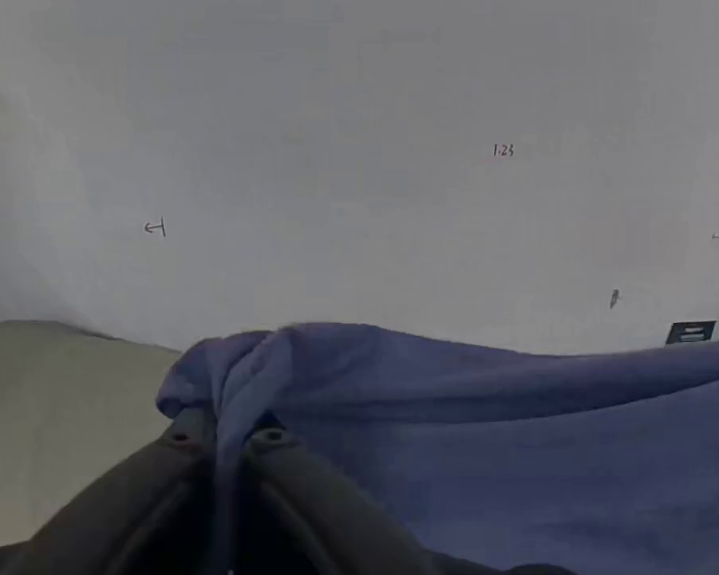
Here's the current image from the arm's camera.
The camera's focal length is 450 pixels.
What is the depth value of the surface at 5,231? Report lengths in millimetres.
about 795 millimetres

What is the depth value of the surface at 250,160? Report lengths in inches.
about 29.6 inches

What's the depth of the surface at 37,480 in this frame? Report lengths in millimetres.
about 542 millimetres

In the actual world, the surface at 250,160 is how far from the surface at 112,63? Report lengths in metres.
about 0.313 metres

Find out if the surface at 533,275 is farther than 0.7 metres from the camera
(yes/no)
yes

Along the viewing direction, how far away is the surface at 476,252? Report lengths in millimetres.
about 856 millimetres

